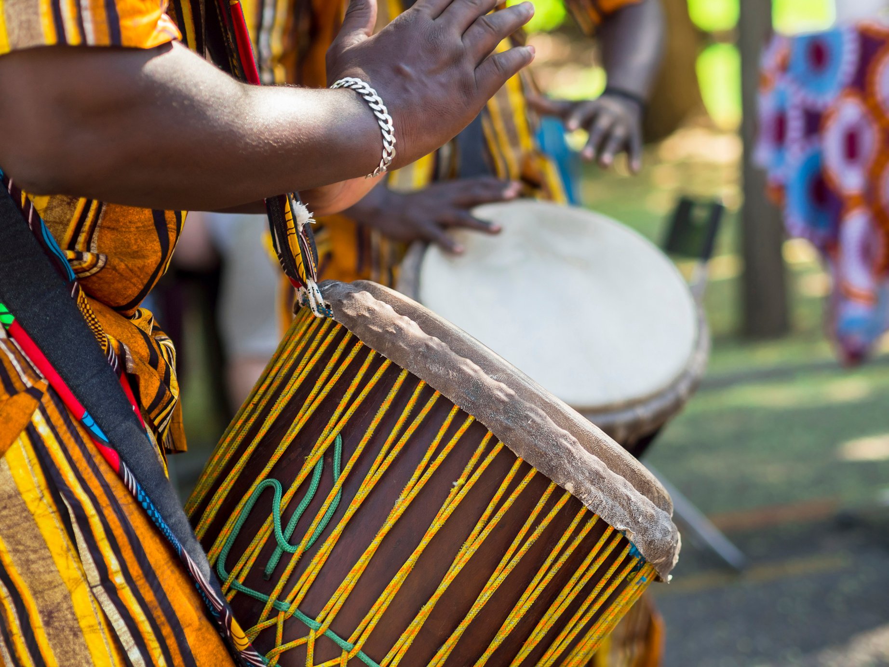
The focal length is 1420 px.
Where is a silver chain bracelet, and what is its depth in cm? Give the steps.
Location: (381, 119)
Endpoints: (357, 78), (391, 163)
Size in the image = sqrt((391 - 357)^2 + (163 - 78)^2) = 92 px
Real size: about 6.9 cm
Distance from the camera = focal length * real size / size in the image = 1420 * 6.9 / 92 = 106.5 cm
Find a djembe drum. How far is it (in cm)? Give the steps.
Location: (573, 311)
Endpoints: (416, 245), (699, 381)
Size in the image = sqrt((699 - 416)^2 + (381 - 245)^2) = 314 px
Real size: about 34.7 cm
Distance from the camera = focal length * real size / size in the image = 1420 * 34.7 / 314 = 156.9 cm
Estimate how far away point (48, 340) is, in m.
1.05
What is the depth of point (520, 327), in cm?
152.7
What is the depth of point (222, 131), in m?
1.00
